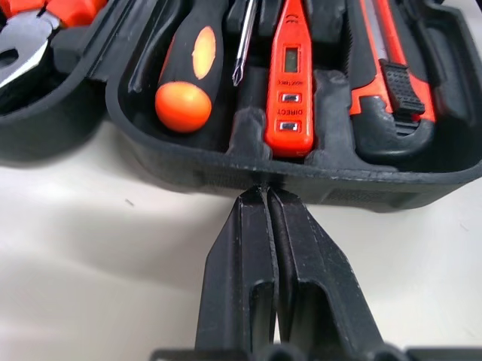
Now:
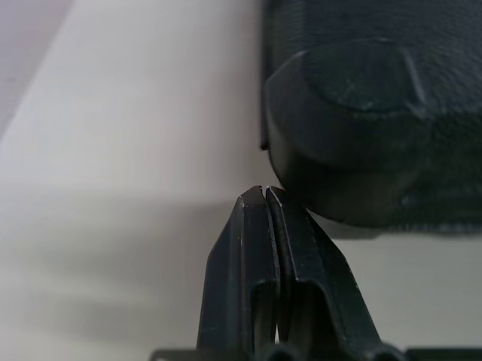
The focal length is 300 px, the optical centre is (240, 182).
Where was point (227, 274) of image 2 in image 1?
on the gripper
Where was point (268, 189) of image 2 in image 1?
on the gripper
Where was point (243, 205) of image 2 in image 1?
on the gripper
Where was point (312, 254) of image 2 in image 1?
on the gripper
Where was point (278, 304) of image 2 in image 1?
on the gripper
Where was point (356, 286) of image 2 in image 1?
on the gripper
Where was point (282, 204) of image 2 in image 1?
on the gripper
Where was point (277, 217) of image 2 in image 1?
on the gripper
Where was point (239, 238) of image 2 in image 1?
on the gripper
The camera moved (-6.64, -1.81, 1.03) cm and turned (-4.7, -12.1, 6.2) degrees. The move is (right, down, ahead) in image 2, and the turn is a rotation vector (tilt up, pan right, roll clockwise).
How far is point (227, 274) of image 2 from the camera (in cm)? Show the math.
Match in image 1: it moves with the camera, so can't triangulate
Estimated depth ≈ 6.1 cm
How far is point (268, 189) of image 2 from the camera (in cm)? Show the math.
Match in image 1: it moves with the camera, so can't triangulate
Estimated depth ≈ 8.4 cm
